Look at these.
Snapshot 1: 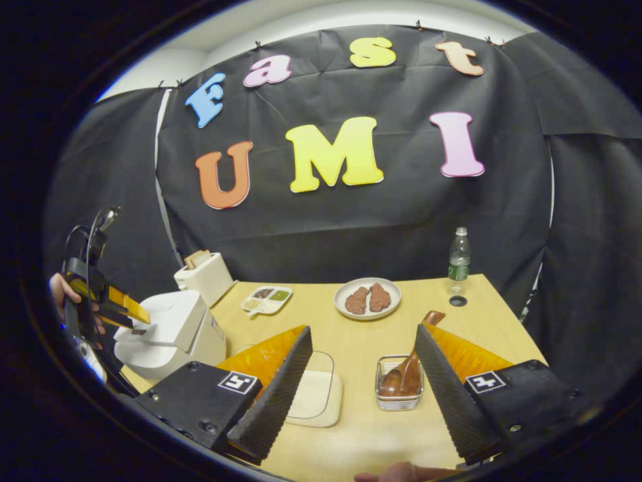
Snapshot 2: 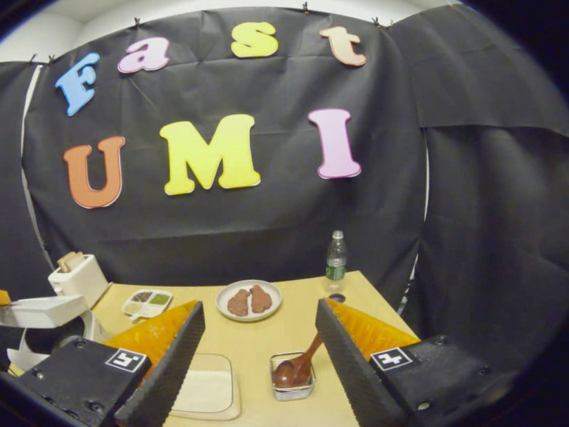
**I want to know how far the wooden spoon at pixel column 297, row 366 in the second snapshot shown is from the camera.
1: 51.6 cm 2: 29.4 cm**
2: 29.4 cm

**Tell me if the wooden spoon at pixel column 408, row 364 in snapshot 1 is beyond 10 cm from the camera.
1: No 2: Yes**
2: Yes

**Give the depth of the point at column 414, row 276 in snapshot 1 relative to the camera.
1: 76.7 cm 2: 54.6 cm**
1: 76.7 cm

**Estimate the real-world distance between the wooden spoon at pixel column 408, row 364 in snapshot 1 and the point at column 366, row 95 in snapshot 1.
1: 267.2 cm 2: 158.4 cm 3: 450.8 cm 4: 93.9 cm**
4: 93.9 cm

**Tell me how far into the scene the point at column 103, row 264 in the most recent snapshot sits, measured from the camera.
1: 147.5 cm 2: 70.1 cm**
2: 70.1 cm

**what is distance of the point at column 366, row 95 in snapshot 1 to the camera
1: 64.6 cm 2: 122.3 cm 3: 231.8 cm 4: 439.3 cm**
1: 64.6 cm

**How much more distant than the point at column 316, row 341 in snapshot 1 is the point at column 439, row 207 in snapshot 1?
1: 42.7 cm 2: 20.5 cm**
2: 20.5 cm

